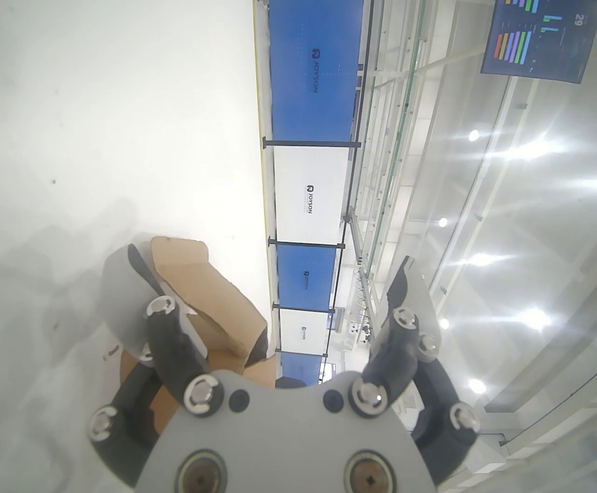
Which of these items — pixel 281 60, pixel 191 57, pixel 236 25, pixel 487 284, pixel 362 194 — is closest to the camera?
pixel 191 57

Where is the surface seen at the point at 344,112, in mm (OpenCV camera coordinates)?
(642, -1579, 2598)

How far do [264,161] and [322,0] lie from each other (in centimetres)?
182.0

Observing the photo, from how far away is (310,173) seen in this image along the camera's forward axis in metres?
2.958

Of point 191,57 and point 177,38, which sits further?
point 191,57

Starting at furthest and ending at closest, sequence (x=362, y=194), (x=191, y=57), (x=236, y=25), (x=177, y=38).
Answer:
(x=362, y=194) > (x=236, y=25) > (x=191, y=57) > (x=177, y=38)

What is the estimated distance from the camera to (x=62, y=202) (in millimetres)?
97

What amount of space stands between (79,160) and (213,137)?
157 mm

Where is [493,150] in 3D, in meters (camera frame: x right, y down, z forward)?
(3.450, -1.620, 3.575)

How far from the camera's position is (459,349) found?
517.4cm

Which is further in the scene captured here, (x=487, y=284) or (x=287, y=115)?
(x=487, y=284)

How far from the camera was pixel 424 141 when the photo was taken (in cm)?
495.7

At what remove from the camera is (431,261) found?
213.06 inches

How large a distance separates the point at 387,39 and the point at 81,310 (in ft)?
18.845

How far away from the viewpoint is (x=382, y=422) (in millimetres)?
57

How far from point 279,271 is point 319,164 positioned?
1.899 metres

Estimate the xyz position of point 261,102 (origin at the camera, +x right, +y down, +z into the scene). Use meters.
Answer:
(-0.358, -1.793, 2.738)

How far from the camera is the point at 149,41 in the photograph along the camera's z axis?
135 millimetres

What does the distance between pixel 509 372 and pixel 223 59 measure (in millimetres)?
6584

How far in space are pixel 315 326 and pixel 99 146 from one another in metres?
4.668

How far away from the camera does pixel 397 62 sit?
4170 mm

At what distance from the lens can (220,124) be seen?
0.833 ft

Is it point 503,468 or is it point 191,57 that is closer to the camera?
point 191,57
